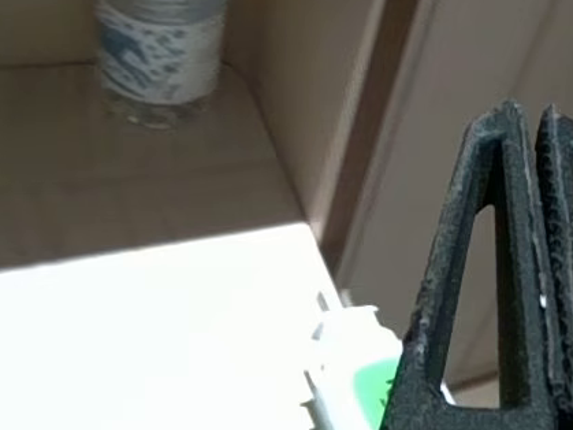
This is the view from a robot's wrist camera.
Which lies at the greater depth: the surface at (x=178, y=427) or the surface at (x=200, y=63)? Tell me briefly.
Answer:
That's the surface at (x=200, y=63).
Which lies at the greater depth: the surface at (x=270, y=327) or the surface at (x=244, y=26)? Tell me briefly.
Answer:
That's the surface at (x=244, y=26).
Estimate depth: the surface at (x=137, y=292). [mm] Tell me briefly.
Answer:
The camera is 498 mm from the surface at (x=137, y=292).
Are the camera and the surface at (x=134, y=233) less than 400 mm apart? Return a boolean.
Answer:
False
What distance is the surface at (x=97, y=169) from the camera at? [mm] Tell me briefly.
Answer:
About 551 mm.
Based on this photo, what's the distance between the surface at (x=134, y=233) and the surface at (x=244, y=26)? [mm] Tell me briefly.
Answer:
About 160 mm, straight-line.
